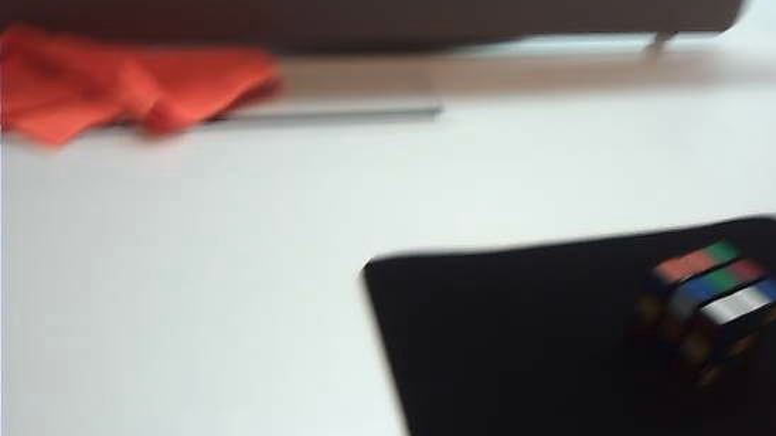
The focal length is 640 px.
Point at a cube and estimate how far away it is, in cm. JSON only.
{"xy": [705, 306], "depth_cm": 35.9}
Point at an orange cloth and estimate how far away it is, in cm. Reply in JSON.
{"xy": [67, 84], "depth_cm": 56.8}
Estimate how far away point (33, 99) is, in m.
0.551
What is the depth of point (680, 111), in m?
0.680
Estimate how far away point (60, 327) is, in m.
0.382
